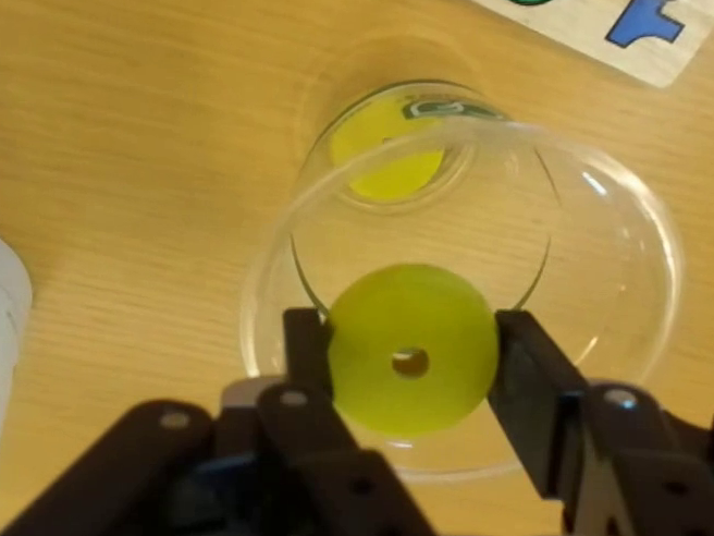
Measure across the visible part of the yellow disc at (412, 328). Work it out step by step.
Actual size: about 3.7 cm
Edges: (409, 263), (417, 436)
Size in pixels = sqrt((417 - 409)^2 + (436 - 263)^2) = 173 px
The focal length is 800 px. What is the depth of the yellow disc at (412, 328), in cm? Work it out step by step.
Distance from the camera = focal length * actual size / size in pixels = 800 * 3.7 / 173 = 17.1 cm
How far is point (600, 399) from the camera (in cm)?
12.7
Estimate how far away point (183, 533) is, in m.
0.12
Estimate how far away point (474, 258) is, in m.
0.29
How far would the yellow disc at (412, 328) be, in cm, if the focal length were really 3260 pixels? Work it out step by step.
Distance from the camera = focal length * actual size / size in pixels = 3260 * 3.7 / 173 = 69.7 cm
